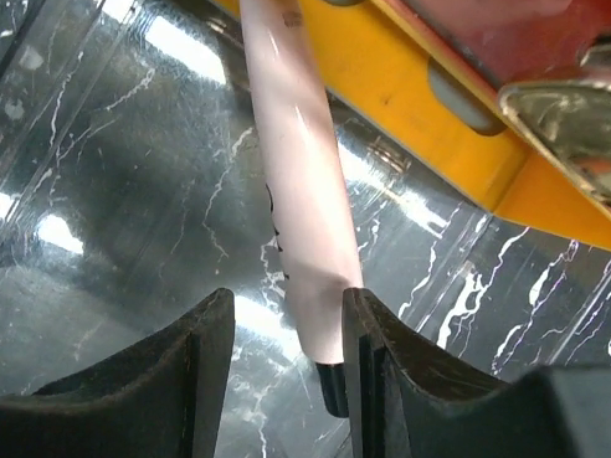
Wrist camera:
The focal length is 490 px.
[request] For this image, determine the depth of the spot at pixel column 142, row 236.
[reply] 23.0 cm
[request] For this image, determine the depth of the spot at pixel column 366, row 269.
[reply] 27.5 cm
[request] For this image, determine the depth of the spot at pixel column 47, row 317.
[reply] 22.4 cm
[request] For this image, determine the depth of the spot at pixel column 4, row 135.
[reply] 20.3 cm
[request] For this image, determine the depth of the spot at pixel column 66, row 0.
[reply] 20.0 cm
